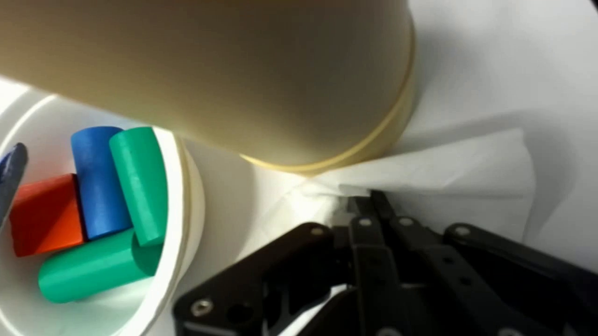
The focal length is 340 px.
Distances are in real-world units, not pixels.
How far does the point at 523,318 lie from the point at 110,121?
0.231 meters

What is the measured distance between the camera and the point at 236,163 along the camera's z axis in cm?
20.4

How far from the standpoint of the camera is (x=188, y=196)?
14.6 centimetres

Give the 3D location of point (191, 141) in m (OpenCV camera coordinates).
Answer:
(-0.070, -0.018, 0.217)

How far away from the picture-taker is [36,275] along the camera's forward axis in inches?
7.80

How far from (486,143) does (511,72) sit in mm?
40

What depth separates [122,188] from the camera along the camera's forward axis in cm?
19.0

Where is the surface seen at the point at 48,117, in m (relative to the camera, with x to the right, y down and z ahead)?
(-0.156, -0.032, 0.211)

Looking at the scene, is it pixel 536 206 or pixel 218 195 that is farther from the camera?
pixel 218 195

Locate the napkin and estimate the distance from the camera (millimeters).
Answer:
[472,173], 155 millimeters

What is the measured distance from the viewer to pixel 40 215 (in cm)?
19.2

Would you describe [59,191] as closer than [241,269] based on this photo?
No

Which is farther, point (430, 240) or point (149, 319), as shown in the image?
point (149, 319)

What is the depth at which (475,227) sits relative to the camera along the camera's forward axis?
0.121m

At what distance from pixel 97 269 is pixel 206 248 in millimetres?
57

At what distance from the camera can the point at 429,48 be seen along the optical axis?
176 mm

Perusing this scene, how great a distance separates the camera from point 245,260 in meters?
0.104

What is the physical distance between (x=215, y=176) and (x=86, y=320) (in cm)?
10.3
